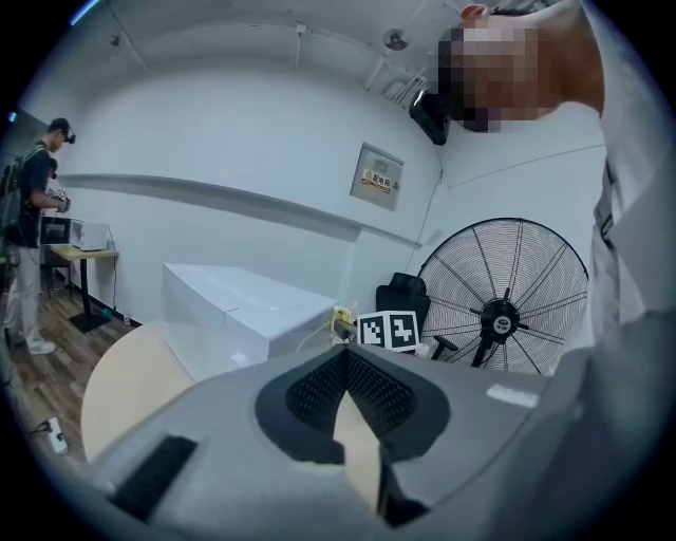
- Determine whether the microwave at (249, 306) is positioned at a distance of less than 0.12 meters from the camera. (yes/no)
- no
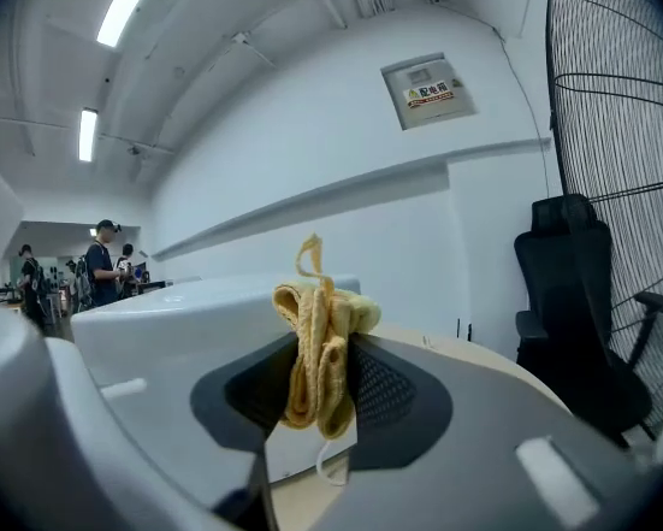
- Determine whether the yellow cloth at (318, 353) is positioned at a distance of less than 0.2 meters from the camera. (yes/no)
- yes
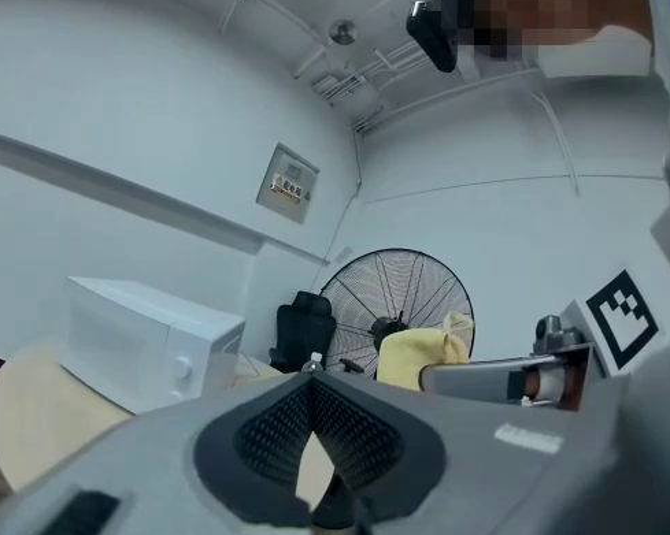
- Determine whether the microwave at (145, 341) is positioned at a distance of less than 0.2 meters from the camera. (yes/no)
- no
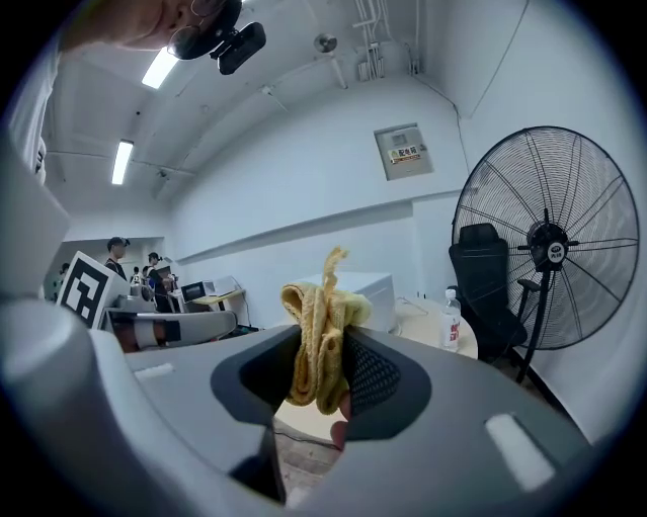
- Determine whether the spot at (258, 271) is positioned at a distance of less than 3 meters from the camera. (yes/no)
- yes
